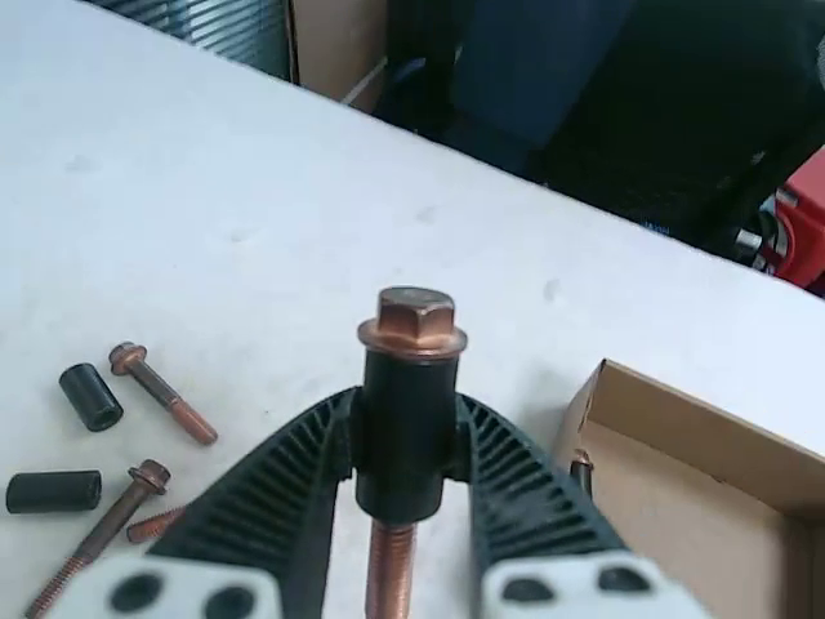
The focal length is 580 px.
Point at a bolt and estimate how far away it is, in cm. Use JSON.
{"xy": [126, 357], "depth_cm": 31.2}
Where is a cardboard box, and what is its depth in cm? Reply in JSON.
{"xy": [705, 493], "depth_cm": 33.3}
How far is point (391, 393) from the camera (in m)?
0.12
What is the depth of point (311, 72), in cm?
152.6
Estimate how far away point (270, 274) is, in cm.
39.0
